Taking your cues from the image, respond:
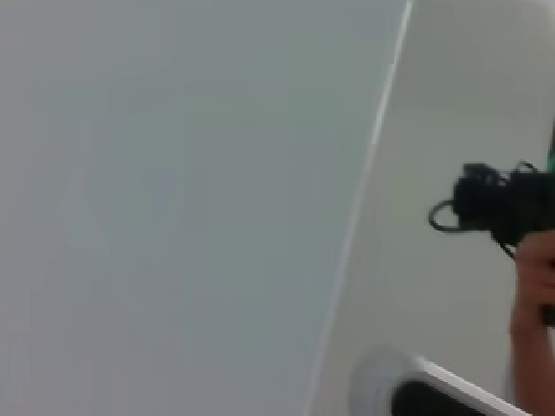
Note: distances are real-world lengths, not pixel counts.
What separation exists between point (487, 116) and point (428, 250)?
0.284 m

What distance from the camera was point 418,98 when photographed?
191.3 centimetres

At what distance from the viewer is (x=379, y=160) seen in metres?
1.881

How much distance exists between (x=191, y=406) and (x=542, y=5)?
1.385 metres

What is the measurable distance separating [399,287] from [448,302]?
0.288ft

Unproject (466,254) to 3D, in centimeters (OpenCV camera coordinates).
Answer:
(33.8, 8.2, 183.2)

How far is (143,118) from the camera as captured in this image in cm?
90.4

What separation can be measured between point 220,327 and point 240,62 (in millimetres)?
239

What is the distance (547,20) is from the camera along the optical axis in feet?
6.434

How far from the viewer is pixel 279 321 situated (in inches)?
33.81

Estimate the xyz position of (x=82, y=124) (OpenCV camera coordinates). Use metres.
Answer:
(-0.173, -0.074, 0.902)

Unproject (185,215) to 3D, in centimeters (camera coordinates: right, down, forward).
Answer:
(-8.0, 0.7, 88.1)

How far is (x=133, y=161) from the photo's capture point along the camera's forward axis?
893mm

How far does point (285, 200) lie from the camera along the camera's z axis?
2.901 feet

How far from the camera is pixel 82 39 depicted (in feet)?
3.031

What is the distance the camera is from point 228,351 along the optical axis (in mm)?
852

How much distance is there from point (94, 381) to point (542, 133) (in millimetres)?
1262

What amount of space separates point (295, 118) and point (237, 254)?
0.133 metres
